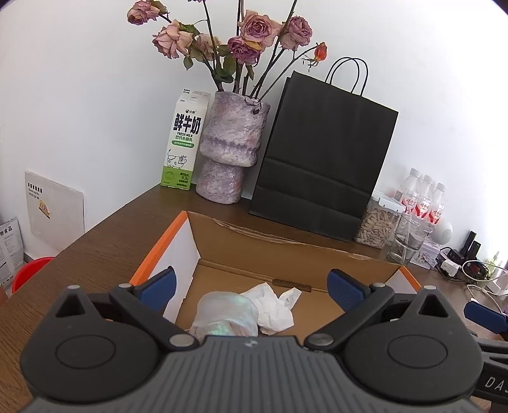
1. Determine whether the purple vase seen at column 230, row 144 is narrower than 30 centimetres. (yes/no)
yes
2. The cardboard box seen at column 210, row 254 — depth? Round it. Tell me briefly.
Around 30 centimetres.
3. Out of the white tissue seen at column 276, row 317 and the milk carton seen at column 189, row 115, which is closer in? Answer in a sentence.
The nearer one is the white tissue.
